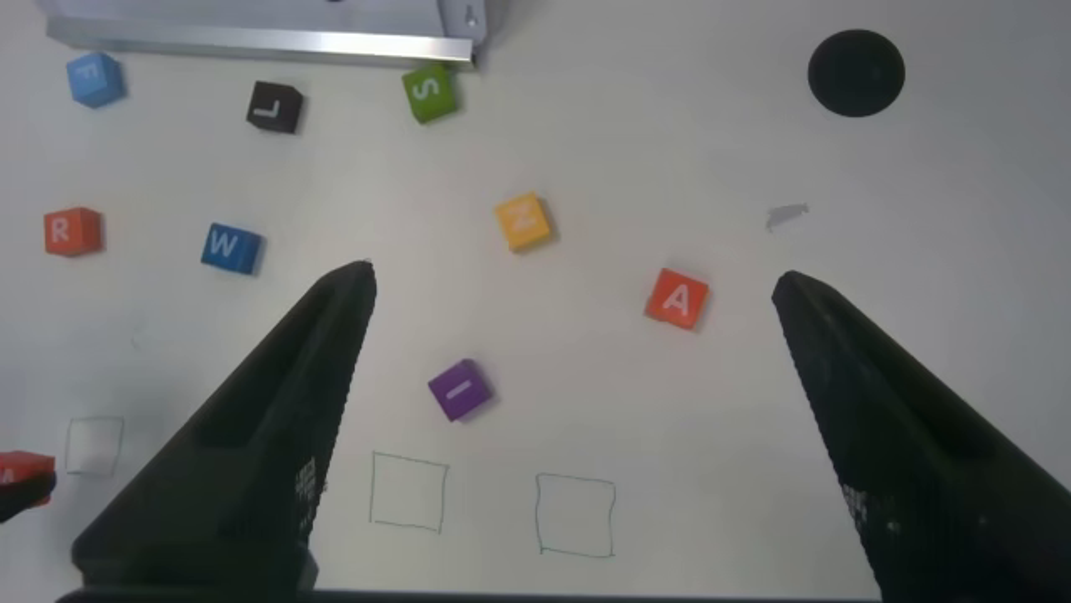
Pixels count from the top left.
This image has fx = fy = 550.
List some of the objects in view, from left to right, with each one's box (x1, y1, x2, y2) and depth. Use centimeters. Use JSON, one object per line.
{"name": "blue letter cube", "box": [67, 52, 126, 109], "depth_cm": 39.6}
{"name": "blue letter cube", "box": [201, 223, 261, 275], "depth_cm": 37.1}
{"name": "black letter cube", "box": [246, 82, 303, 134], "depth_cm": 37.6}
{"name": "green letter cube", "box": [403, 65, 457, 124], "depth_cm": 36.3}
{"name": "purple letter cube", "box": [428, 358, 492, 422], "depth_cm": 34.4}
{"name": "yellow letter cube", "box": [495, 193, 551, 251], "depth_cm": 34.9}
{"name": "black round disc", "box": [808, 30, 905, 117], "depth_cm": 34.9}

